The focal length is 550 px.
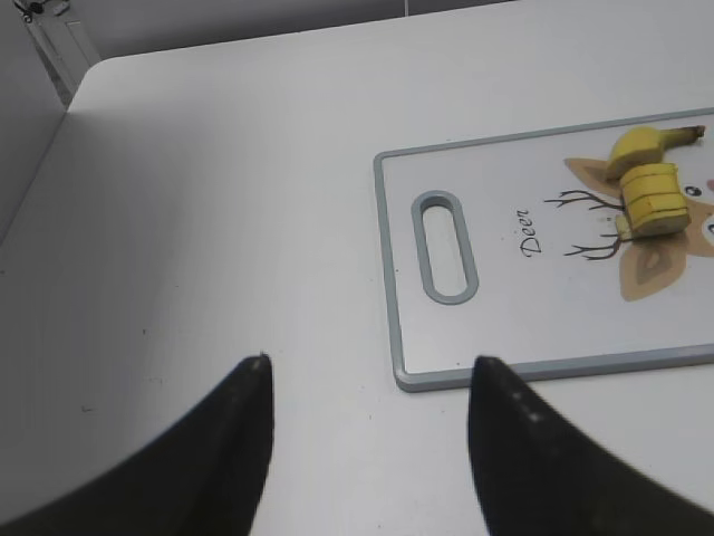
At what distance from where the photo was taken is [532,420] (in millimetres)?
89

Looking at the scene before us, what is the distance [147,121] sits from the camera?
557mm

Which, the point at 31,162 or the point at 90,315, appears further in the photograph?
the point at 31,162

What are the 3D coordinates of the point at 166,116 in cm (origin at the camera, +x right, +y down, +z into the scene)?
(-19.6, -13.7, 55.8)

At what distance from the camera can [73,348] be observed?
1.289 feet

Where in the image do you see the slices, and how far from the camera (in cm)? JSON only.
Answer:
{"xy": [652, 197], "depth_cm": 38.0}

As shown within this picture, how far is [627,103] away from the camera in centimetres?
49.5

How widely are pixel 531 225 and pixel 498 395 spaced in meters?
0.338

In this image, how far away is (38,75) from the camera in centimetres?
54.0

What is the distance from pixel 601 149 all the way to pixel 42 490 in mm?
468

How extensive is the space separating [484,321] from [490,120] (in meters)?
0.218

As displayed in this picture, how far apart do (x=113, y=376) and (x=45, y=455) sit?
59mm

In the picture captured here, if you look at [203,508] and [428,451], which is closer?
[203,508]

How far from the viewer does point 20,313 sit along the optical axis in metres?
0.418

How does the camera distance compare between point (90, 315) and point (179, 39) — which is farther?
point (179, 39)

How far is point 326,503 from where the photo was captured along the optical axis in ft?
1.022

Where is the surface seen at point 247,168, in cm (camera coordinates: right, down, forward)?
(-10.3, -7.6, 49.7)

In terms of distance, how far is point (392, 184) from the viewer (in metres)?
0.458
